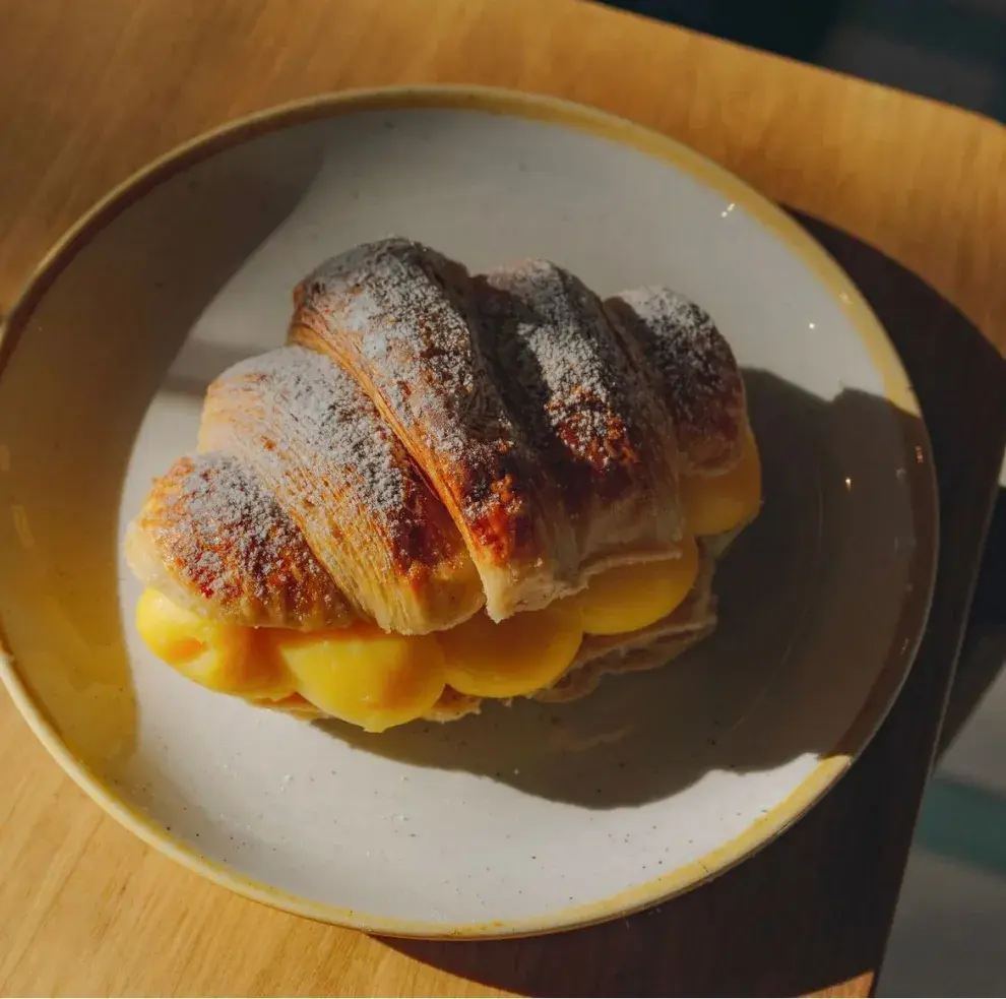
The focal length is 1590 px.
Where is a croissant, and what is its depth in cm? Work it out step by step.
Pixel: (450, 492)
Edges: (140, 578), (745, 411)
Span in the image = sqrt((745 - 140)**2 + (578 - 411)**2) = 628 px
Actual span ~ 14.0 cm
Depth = focal length * actual span / span in the image = 1590 * 14.0 / 628 = 35.4 cm
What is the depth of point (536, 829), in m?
0.378
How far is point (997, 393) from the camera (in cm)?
44.3
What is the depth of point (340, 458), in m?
0.346
